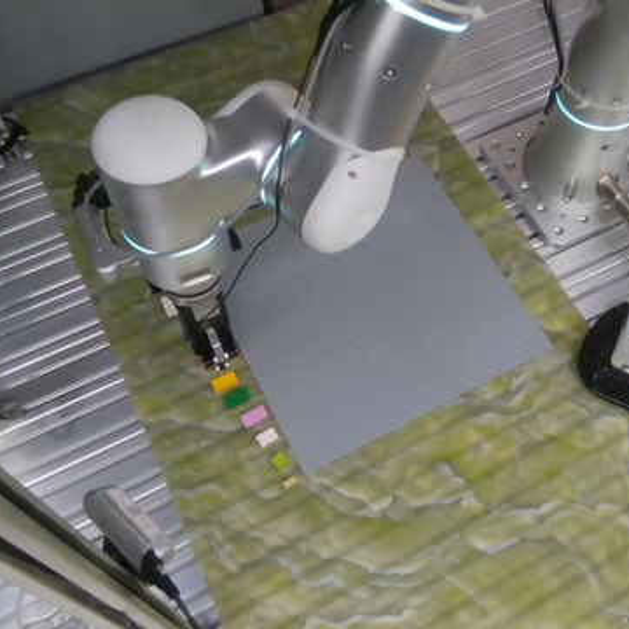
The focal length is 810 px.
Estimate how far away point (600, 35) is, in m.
0.97
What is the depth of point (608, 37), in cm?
96.1
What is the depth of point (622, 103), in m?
1.04
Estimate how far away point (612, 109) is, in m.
1.04
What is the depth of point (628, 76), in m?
0.99
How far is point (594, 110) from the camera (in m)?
1.05
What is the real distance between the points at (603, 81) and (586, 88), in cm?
2.9
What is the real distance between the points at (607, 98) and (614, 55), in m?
0.07
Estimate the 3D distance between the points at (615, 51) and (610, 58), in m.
0.01
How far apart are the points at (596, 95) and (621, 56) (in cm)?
6.9
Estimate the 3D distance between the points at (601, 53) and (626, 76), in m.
0.04
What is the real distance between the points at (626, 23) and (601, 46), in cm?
5.3
